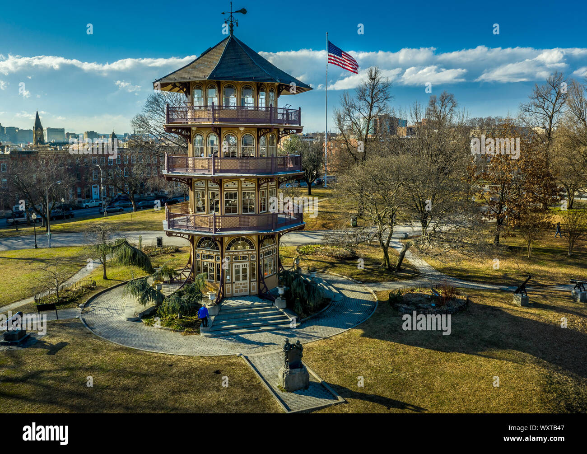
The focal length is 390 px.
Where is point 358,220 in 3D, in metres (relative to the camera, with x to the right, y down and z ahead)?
(8.59, -0.83, 51.19)

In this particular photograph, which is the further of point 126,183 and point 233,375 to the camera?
point 126,183

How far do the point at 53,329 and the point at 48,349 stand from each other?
2.71 metres

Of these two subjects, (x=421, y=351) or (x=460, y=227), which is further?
(x=460, y=227)

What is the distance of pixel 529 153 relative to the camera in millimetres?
38156

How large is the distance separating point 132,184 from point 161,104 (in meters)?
17.2

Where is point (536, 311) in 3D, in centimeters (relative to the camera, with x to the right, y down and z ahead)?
(1470, 508, 2352)

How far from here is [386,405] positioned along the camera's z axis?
14.3m

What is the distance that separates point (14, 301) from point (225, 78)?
19.2 meters

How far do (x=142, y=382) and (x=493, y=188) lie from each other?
3647 centimetres

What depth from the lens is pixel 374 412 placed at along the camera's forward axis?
13.9 meters

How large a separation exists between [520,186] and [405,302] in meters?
22.0

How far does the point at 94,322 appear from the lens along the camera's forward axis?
2158 centimetres

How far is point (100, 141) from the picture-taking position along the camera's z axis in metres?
78.2

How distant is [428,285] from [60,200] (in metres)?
54.8

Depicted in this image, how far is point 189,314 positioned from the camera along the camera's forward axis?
21.9 meters

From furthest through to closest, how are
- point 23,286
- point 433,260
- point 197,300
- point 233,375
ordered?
point 433,260, point 23,286, point 197,300, point 233,375

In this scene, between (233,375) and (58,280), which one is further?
(58,280)

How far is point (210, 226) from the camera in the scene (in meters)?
22.4

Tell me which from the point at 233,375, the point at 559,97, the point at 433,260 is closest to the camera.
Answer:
the point at 233,375

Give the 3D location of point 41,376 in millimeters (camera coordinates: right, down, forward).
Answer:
(-10218, 6037, 15758)

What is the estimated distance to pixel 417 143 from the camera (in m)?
44.5

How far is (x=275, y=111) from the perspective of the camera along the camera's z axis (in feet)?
74.6
